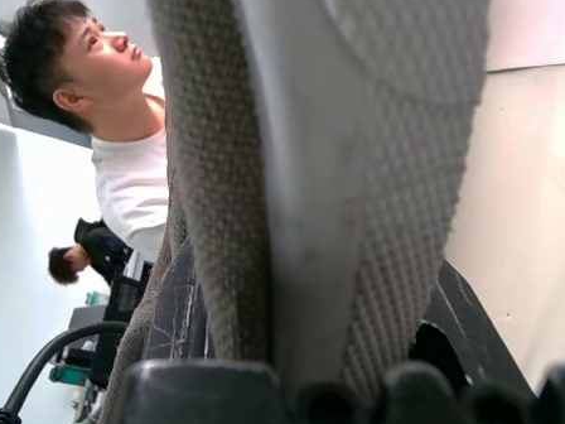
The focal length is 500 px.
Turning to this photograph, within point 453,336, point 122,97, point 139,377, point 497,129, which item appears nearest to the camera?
point 139,377

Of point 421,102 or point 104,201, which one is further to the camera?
point 104,201

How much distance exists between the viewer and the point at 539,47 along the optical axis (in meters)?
0.321

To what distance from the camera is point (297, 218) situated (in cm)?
7.4

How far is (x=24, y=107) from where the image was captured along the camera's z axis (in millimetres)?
877

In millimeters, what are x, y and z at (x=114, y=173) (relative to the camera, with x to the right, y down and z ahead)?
(-317, -73, 925)

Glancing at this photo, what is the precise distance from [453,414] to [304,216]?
0.031 metres

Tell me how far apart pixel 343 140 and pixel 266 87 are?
13 mm

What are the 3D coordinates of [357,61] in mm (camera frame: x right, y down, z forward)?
(10, -20, 64)

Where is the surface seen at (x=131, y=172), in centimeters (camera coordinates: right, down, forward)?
(-28.3, -7.5, 92.3)

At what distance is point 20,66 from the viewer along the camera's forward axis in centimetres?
83.3

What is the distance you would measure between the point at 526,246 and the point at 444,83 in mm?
263

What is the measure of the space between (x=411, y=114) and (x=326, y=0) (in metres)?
0.019

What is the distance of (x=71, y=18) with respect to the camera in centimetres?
83.2

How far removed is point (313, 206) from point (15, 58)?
930 mm

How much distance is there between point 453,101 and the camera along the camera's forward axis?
6.9cm

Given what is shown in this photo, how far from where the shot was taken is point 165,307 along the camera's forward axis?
0.261 ft

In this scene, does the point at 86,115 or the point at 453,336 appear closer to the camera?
the point at 453,336

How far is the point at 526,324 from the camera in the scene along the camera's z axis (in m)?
0.286

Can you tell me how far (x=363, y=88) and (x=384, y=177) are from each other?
13 millimetres

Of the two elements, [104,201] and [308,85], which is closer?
[308,85]

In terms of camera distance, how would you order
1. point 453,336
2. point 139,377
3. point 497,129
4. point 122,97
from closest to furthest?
point 139,377, point 453,336, point 497,129, point 122,97

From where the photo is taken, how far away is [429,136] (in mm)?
70
